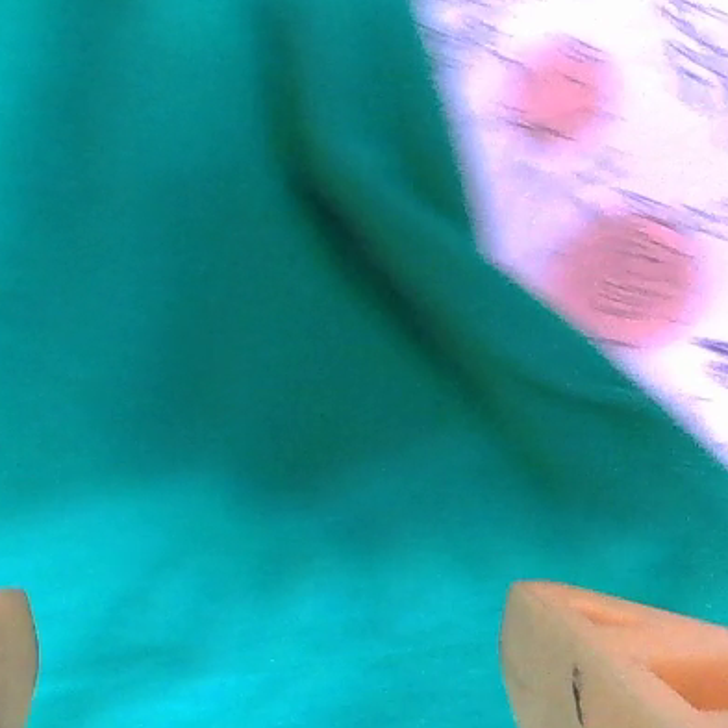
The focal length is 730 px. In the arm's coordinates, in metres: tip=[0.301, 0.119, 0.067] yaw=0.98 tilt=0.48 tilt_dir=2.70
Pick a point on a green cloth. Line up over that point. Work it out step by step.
Green cloth: pixel (78, 288)
Where the gripper would land: (285, 532)
Error right in the picture ≈ -0.041 m
Error up in the picture ≈ 0.050 m
Picture right, in the arm's axes = (cos(yaw), sin(yaw)) = (cos(0.98), sin(0.98)) = (0.557, 0.830)
Picture up, in the arm's axes = (-sin(yaw), cos(yaw)) = (-0.830, 0.557)
Move = error right × picture right + error up × picture up = -0.041 × (0.557, 0.830) + 0.050 × (-0.830, 0.557) = (-0.064, -0.006) m
Target = tip + move = (0.301, 0.119) + (-0.064, -0.006) = (0.237, 0.113) m
Length of the move = √((-0.064)² + (-0.006)²) = 0.064 m
Lined up to begin with (within 0.02 m)? 0.064 ≥ 0.02, so no
